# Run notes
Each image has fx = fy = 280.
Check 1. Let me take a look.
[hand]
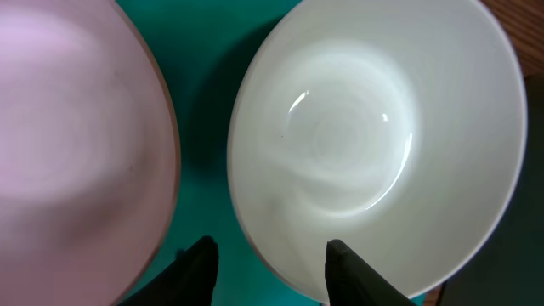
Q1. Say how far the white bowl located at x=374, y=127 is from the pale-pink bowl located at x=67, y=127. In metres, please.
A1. Roughly 0.138 meters.

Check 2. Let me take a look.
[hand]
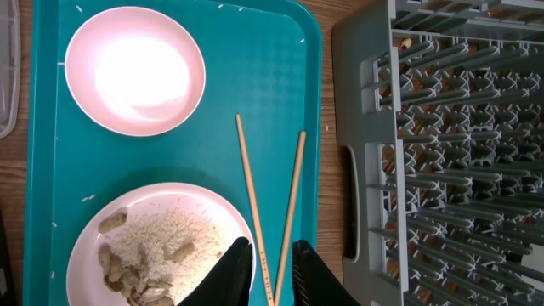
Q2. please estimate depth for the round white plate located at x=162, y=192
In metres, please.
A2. Its depth is about 0.299 meters.

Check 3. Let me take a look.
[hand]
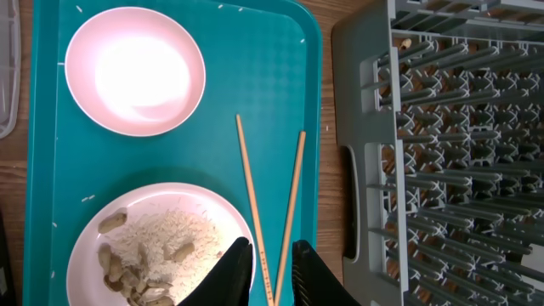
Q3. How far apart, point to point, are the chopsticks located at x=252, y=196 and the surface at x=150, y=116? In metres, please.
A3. Around 0.146 meters, point to point.

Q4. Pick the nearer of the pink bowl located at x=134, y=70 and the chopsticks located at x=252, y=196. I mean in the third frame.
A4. Closer: the pink bowl

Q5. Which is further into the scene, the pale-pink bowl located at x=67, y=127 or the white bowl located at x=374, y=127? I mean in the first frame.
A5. The white bowl is more distant.

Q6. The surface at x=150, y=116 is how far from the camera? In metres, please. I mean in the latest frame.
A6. 0.293 meters, roughly.

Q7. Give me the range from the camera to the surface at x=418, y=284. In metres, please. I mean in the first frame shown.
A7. Around 0.110 meters.

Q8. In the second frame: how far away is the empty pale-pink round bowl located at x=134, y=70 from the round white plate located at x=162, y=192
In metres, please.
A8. I get 0.132 meters.

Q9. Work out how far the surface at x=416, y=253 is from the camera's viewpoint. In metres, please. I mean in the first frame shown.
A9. The surface at x=416, y=253 sits about 0.119 meters away.

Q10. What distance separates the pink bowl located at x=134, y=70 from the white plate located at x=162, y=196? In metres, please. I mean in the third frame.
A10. I get 0.137 meters.

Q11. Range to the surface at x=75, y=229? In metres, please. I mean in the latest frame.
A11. About 0.280 meters from the camera.

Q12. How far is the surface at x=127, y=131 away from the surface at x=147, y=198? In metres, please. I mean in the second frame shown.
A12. Roughly 0.079 meters.

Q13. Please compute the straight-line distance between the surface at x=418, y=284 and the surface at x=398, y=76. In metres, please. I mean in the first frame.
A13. Approximately 0.093 meters.

